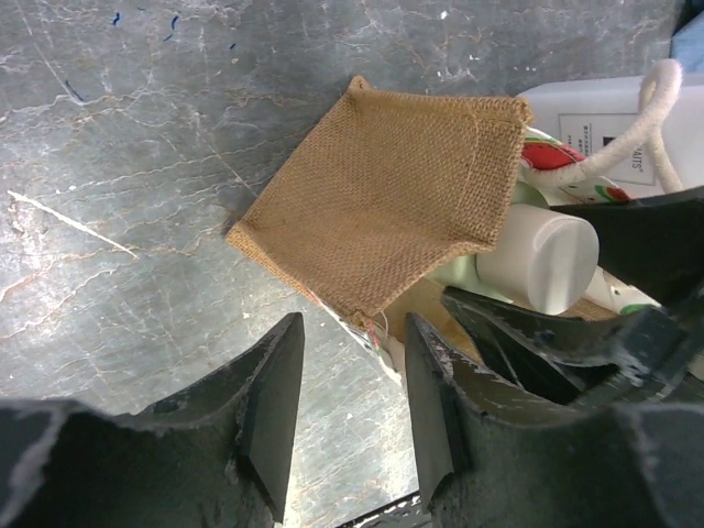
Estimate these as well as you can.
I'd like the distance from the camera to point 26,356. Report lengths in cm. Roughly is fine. About 24 cm from the camera.
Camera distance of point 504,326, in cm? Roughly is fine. About 18 cm.
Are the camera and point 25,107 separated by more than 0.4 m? no
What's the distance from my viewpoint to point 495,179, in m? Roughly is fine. It's about 0.18 m away.
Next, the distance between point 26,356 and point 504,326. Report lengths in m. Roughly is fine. I get 0.26 m.
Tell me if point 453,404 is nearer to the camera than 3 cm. no
